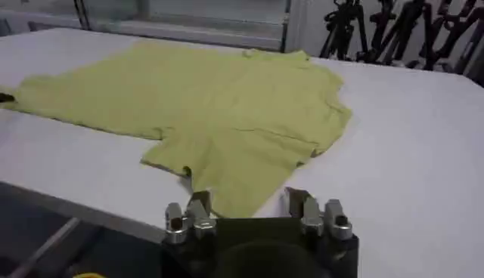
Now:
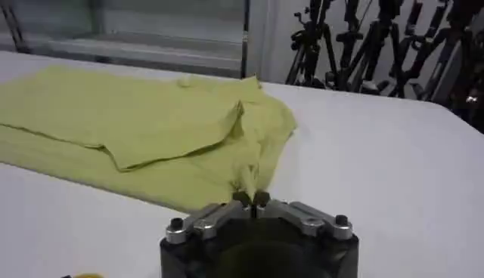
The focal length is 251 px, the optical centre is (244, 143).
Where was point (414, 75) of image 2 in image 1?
[444, 55]
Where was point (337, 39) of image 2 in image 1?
[370, 20]
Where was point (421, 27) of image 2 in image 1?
[455, 7]
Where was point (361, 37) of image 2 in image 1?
[394, 17]
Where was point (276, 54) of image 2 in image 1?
[308, 35]
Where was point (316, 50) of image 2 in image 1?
[350, 30]
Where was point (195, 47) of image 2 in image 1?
[235, 28]
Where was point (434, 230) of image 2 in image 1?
[447, 147]
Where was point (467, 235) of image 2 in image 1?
[470, 151]
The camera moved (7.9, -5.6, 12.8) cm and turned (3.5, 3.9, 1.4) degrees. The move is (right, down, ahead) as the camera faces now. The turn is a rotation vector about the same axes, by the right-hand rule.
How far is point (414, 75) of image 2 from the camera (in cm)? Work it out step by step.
Match in image 1: (444, 55)
Lens distortion: small
With the camera's turn undone = (444, 55) rotated by (-3.5, -3.9, -1.4) degrees = (412, 71)
Shift in y = 71 - 75 = -4 px, too small to triangulate
Estimated depth: about 117.6 cm
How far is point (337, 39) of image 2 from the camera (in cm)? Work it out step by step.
Match in image 1: (370, 20)
Lens distortion: small
With the camera's turn undone = (370, 20) rotated by (-3.5, -3.9, -1.4) degrees = (344, 39)
Shift in x = 344 - 337 = 7 px, too small to triangulate
Estimated depth: about 97.3 cm
